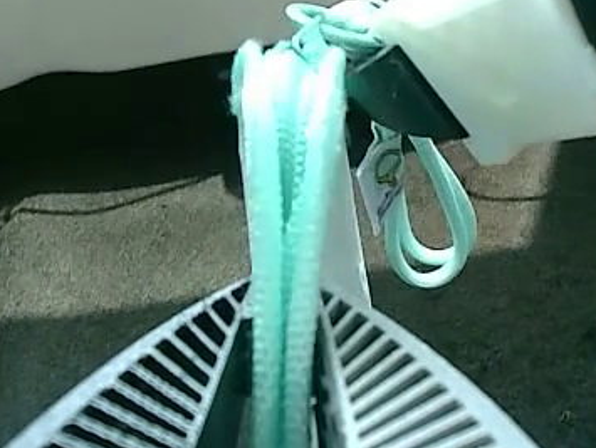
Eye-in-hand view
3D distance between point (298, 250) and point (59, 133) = 16.1 inches
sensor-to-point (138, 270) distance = 17.7 inches
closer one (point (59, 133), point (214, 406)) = Point (214, 406)
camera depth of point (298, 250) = 4.6 inches
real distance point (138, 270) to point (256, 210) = 13.5 inches
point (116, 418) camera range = 3.8 inches
